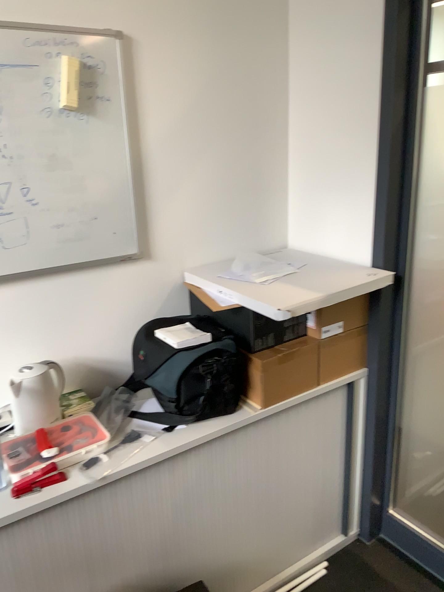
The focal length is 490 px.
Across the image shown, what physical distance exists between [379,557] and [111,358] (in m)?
1.32

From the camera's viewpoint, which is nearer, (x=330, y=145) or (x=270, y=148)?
(x=330, y=145)

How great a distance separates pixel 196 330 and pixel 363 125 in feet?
2.91

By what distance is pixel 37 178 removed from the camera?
4.72 feet

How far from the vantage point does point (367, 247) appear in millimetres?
1730

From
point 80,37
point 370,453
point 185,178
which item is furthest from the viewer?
point 370,453

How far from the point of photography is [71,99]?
145cm

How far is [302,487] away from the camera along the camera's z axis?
1.82 m

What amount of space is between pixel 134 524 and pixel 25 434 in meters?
0.41

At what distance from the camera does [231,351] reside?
1509mm

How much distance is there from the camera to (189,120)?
1.71 metres

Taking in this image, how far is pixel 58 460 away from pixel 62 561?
11.0 inches

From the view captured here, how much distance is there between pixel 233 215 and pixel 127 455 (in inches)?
38.3

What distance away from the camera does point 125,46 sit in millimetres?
1513

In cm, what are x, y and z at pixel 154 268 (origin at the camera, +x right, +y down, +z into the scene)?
(-24, -8, 175)

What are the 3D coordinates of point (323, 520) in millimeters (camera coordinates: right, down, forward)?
(405, 910, 1938)

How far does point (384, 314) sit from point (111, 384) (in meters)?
1.00

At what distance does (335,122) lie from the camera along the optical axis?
1.75 meters

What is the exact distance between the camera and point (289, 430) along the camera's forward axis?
1.70 m

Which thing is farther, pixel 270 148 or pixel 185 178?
pixel 270 148

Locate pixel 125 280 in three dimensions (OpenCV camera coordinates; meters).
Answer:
(-0.33, -0.03, 1.70)

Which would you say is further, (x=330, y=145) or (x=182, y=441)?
(x=330, y=145)

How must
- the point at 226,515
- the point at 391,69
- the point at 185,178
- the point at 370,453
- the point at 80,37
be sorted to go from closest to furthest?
the point at 80,37 → the point at 391,69 → the point at 226,515 → the point at 185,178 → the point at 370,453
